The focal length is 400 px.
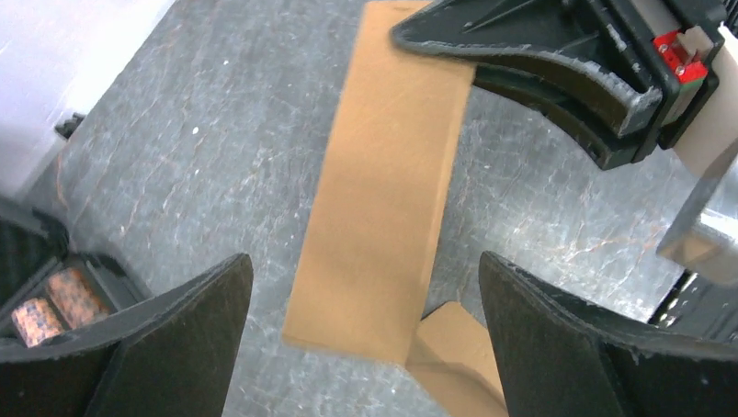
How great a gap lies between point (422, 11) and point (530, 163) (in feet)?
0.96

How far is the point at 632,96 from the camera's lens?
13.5 centimetres

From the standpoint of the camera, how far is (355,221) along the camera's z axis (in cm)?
19.3

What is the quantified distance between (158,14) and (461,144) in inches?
17.82

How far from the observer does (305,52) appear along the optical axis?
504 mm

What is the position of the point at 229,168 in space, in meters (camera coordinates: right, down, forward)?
(-0.175, -0.050, 0.497)

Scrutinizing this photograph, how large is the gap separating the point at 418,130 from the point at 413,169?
19 millimetres

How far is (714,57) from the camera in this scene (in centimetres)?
12.7

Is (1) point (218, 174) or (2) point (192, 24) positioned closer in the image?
(1) point (218, 174)

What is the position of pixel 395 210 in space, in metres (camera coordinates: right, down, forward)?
(0.013, 0.001, 0.189)

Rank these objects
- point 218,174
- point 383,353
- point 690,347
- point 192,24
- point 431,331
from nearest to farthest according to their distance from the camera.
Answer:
1. point 690,347
2. point 383,353
3. point 431,331
4. point 218,174
5. point 192,24

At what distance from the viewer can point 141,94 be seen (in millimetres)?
533

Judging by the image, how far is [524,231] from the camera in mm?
433

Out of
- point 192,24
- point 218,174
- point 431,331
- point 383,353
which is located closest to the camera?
point 383,353

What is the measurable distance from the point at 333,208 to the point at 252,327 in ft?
1.06

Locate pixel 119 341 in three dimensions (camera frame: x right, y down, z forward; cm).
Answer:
(-4.6, 2.5, 7.3)

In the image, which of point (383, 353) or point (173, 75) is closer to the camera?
point (383, 353)

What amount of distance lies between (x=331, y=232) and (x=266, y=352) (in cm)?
32.0

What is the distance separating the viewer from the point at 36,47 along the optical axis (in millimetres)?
471

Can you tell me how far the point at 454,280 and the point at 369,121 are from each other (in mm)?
283

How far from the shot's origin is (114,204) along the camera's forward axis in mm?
515

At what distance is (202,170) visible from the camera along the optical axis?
1.648ft

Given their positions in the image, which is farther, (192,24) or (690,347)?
(192,24)
